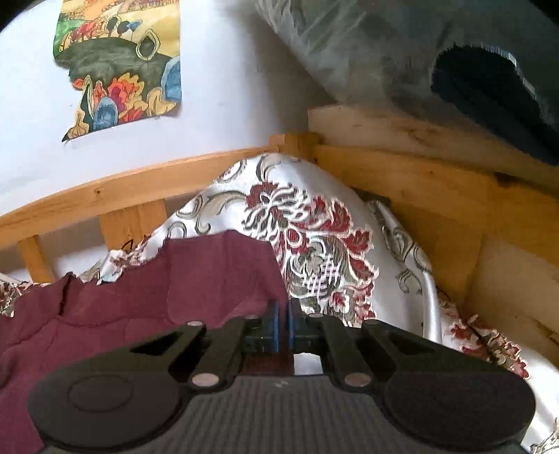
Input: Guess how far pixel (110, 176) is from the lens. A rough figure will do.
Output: Approximately 33 centimetres.
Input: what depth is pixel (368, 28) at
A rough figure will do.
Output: 16 centimetres.
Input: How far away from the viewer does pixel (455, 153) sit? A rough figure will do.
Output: 20 centimetres or so.
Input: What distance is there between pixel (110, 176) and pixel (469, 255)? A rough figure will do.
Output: approx 48 centimetres
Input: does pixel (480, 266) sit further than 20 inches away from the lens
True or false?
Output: false
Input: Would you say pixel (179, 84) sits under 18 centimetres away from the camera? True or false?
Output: false
